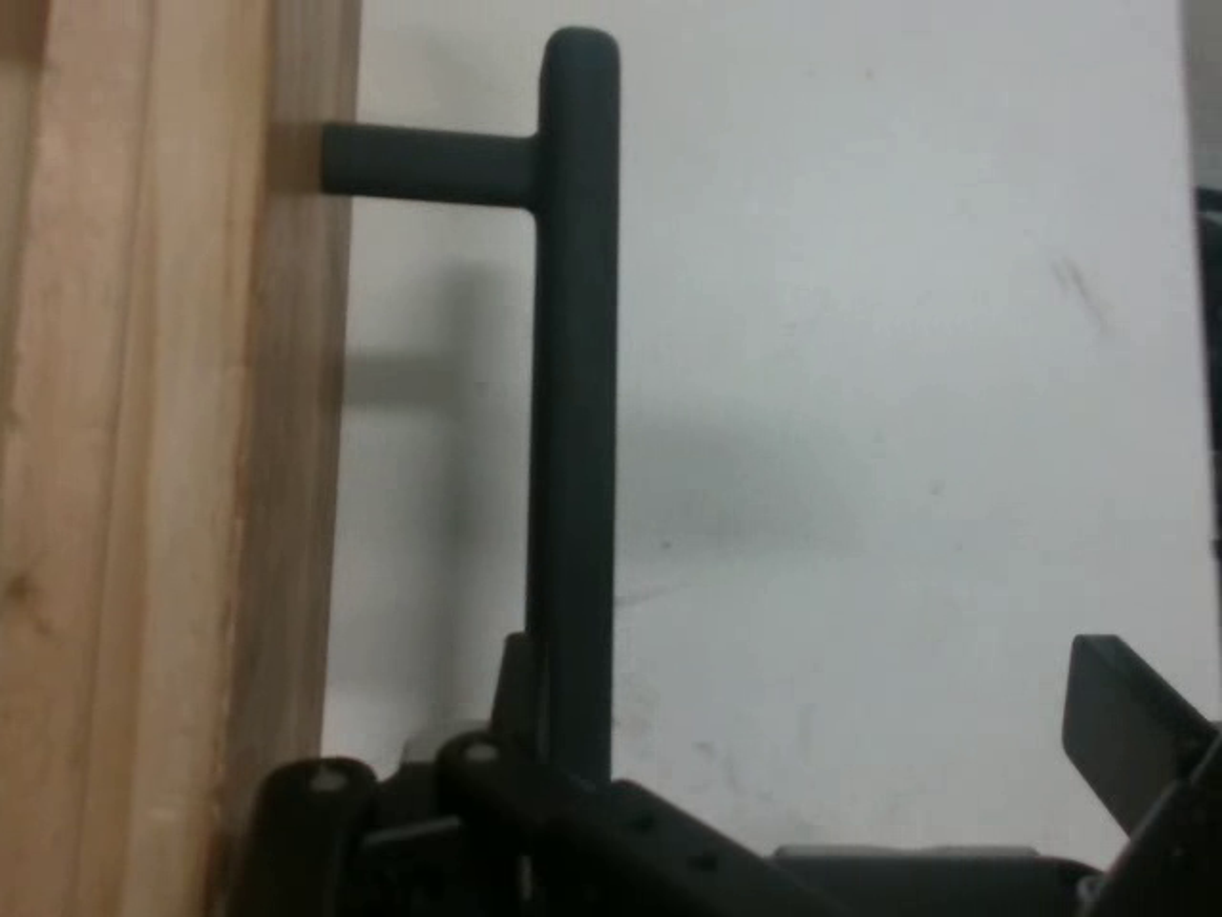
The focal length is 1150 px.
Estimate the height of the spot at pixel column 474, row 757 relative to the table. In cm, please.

It's 14.6 cm up.

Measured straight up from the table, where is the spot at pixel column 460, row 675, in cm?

Its height is 0.0 cm.

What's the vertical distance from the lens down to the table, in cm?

It's 27.7 cm up.

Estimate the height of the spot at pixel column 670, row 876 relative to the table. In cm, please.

Its height is 17.4 cm.

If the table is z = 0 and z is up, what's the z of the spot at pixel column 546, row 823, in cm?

It's 16.0 cm up.

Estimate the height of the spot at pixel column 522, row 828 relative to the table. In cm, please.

It's 15.7 cm up.

